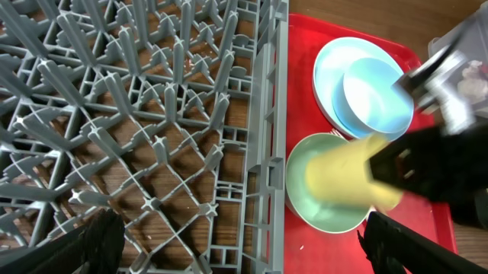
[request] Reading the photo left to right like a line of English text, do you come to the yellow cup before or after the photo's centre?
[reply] after
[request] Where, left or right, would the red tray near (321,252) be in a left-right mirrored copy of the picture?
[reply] left
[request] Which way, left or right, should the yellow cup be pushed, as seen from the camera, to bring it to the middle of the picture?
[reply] left
